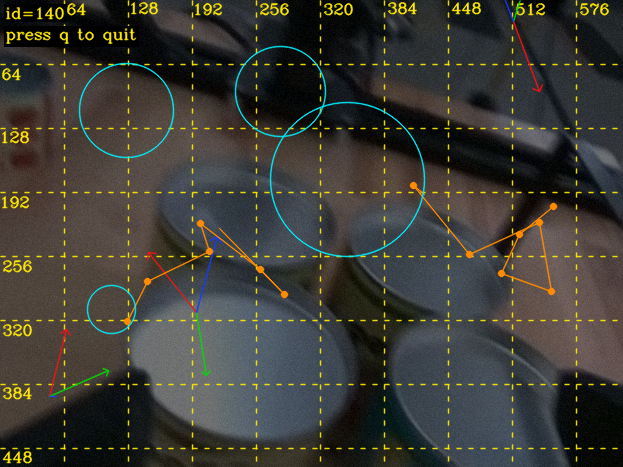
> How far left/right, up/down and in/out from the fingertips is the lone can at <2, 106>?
21.0 cm left; 2.2 cm up; 32.7 cm forward
